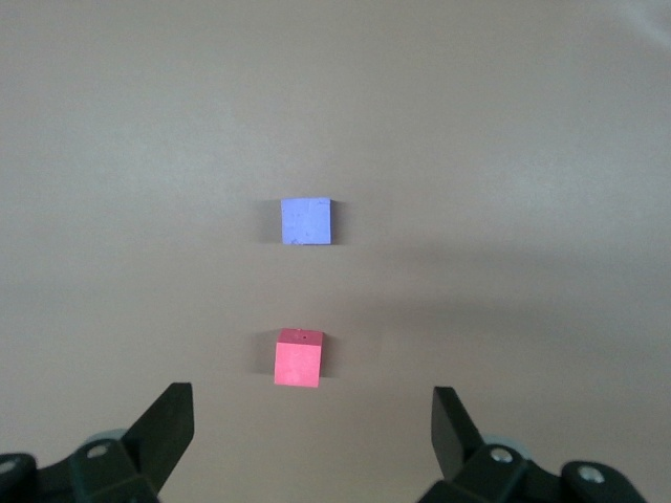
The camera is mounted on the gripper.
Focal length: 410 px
Would the blue-purple cube near (306, 215) go between two walls 30 mm apart?
[1] Yes
[2] No
2

What is the distance between the blue-purple cube near (306, 215) and the red-pink cube near (299, 346), measured point to point?
[1] 81 mm
[2] 174 mm
2

Would you say the red-pink cube near (299, 346) is wider than 80 mm?
[1] Yes
[2] No
2

What distance separates the blue-purple cube near (306, 215) from the camera?
[1] 517 mm
[2] 295 mm
1

Please report the distance between the lens and the red-pink cube near (299, 346).
[1] 935 mm
[2] 540 mm
2

